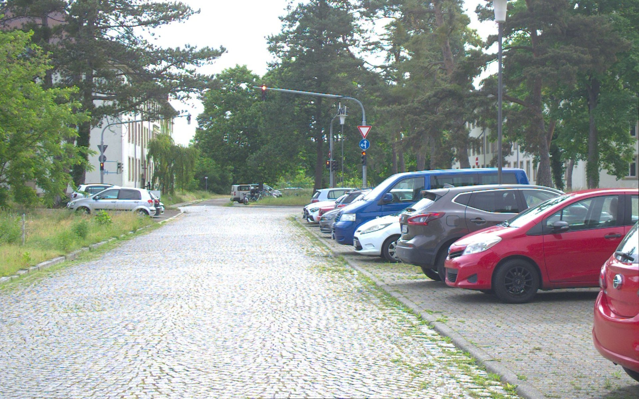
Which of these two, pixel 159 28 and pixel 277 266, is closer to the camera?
pixel 277 266

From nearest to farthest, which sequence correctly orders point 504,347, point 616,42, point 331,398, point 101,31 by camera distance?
point 331,398 < point 504,347 < point 616,42 < point 101,31

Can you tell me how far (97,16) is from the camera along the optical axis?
64805 millimetres

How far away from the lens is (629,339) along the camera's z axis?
7984 millimetres

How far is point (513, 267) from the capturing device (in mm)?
14981

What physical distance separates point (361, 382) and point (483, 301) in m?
6.96

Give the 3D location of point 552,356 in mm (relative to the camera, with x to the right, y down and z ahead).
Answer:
(2194, 1500, 10656)

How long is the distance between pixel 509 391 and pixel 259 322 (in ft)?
14.0

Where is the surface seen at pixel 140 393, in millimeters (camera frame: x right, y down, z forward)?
(-1283, 1434, 8294)

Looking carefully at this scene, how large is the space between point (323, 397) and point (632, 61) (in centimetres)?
5409

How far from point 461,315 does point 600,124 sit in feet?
171

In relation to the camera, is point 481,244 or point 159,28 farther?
point 159,28

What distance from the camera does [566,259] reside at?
14966 millimetres

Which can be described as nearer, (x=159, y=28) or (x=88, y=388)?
(x=88, y=388)

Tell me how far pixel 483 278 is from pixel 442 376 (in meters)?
5.50

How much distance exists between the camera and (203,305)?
14.7 meters

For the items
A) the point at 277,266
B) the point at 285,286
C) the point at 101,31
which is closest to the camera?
the point at 285,286

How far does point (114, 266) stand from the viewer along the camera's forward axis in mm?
22538

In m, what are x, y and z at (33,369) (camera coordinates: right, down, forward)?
(-2.36, 1.44, 9.49)

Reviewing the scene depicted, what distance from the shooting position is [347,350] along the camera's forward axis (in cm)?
1079

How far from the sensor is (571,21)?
49787 mm

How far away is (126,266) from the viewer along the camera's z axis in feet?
72.9

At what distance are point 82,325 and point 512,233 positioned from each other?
231 inches
